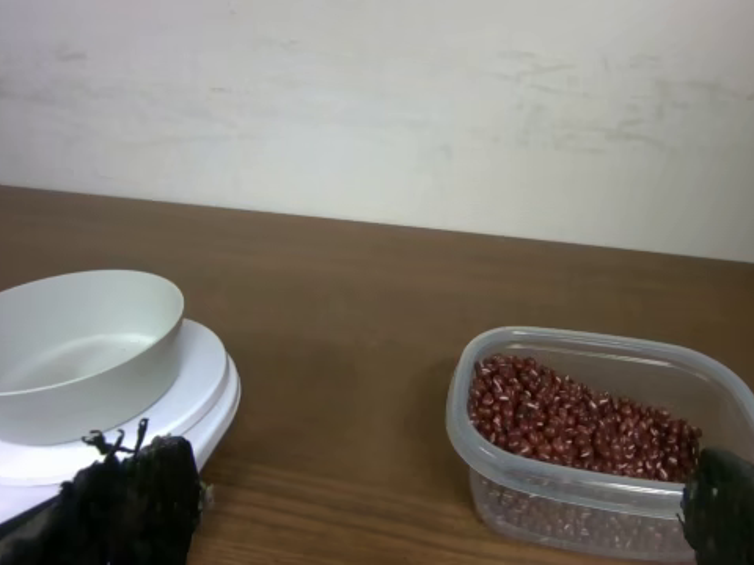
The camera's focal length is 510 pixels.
Q: So in this frame, is the white bowl at x=65, y=361 off to the left or the right of the gripper?
A: Left.
Q: To place the white bowl at x=65, y=361 at the white scale at x=8, y=476, would a person move it down or up in the picture?
A: Down.
Q: Holding the camera still, in which sideways direction must the white scale at x=8, y=476 be moved to be centred in the image?
A: Right.
